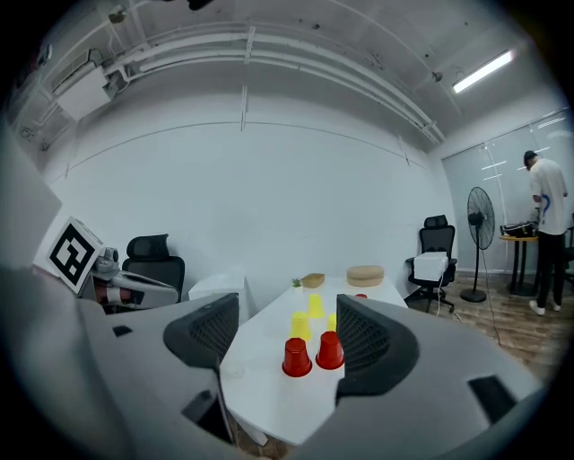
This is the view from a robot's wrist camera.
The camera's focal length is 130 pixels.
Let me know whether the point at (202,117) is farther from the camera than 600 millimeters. Yes.
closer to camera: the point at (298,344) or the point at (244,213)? The point at (298,344).
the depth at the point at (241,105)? Approximately 1072 millimeters.
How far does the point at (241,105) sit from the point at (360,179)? Approximately 1495 millimeters.
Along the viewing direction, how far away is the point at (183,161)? Approximately 900 millimeters.
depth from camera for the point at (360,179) Approximately 1339 millimeters.
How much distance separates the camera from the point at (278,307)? Approximately 580 millimeters.
